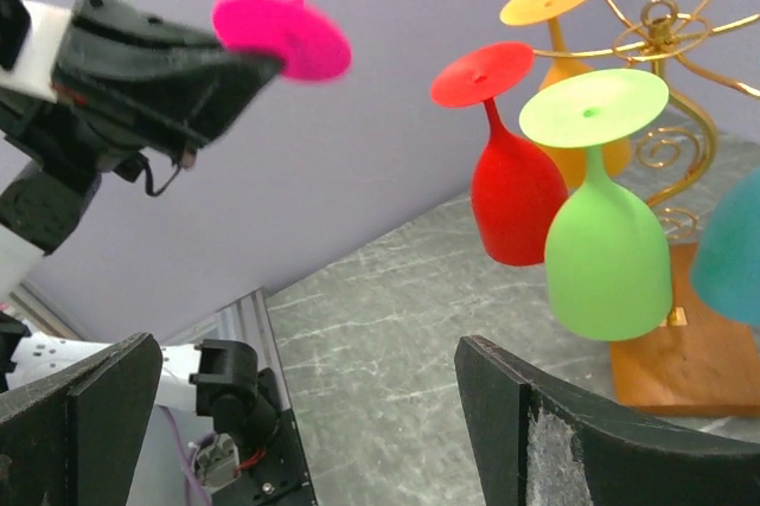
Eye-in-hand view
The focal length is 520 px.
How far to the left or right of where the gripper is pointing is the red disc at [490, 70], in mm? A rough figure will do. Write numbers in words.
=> one hundred twenty-three millimetres right
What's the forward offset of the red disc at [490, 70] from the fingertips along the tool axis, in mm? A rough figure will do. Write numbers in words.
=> two hundred seventy-four millimetres
